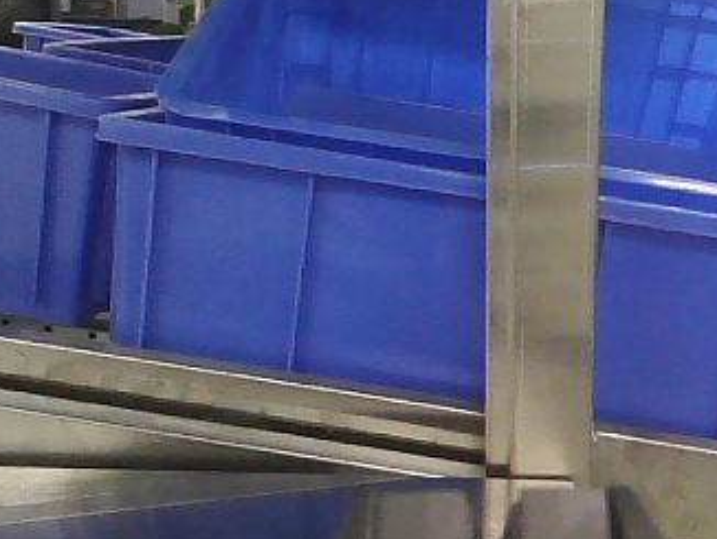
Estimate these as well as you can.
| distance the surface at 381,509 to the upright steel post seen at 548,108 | 543mm |
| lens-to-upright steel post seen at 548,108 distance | 625mm |
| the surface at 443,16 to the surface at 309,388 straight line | 558mm |
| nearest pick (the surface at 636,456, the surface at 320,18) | The surface at 636,456 |
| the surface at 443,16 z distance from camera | 1125mm |
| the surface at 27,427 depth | 717mm |
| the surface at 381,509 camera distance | 106mm |
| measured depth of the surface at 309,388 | 697mm |
